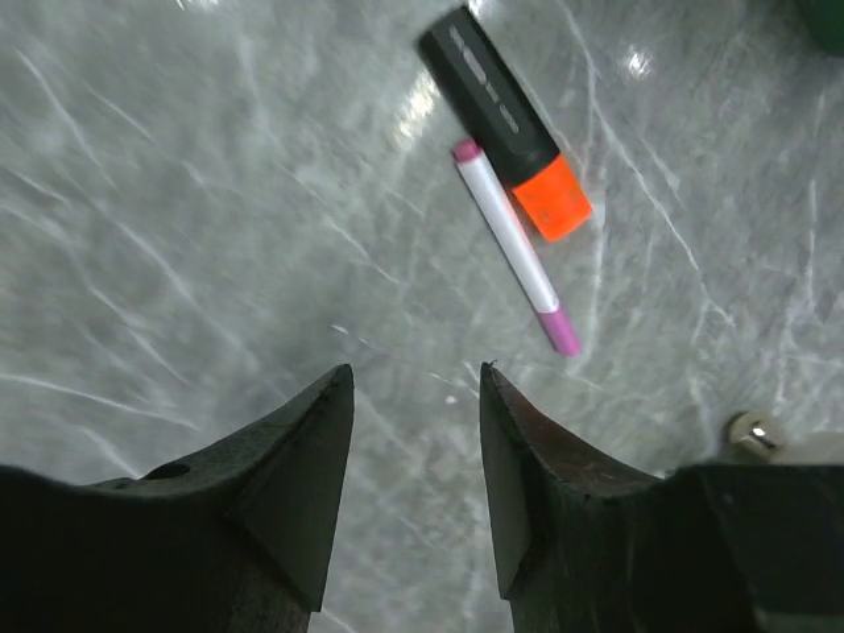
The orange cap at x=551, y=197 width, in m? 0.026 meters
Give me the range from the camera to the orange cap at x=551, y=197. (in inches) 9.1 inches
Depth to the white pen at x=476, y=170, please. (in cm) 22.5 centimeters
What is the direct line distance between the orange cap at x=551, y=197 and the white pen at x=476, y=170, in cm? 3.6 centimeters
